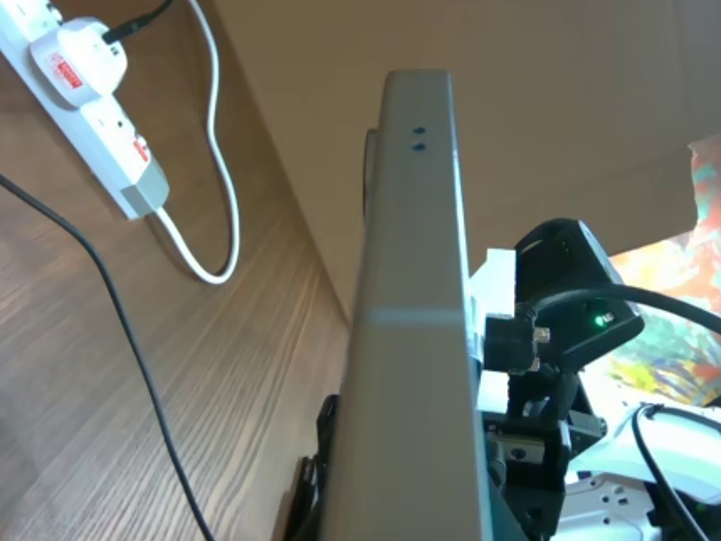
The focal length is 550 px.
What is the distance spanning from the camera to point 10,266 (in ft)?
1.15

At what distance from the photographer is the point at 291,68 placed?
84.1 cm

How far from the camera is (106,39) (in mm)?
406

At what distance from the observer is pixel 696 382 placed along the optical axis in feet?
8.89

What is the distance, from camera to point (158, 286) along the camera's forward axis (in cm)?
48.8

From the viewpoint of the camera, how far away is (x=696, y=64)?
785mm

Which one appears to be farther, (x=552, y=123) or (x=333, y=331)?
(x=333, y=331)

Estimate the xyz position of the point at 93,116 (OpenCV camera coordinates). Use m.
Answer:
(-0.200, -0.115, 0.427)

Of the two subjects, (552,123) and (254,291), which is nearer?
(254,291)

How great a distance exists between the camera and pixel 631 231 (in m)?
0.91

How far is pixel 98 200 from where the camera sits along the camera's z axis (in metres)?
0.45

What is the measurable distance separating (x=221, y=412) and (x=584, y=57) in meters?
0.70

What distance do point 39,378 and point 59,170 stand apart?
0.16 meters

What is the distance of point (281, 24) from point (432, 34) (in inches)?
8.75

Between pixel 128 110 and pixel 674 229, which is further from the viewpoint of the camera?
pixel 674 229

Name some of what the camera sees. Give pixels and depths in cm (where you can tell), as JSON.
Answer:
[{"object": "socket", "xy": [111, 148], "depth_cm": 44.0}, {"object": "phone", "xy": [415, 309]}]

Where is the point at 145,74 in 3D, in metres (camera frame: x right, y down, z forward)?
(-0.217, -0.199, 0.575)

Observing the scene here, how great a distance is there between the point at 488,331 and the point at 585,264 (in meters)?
0.11
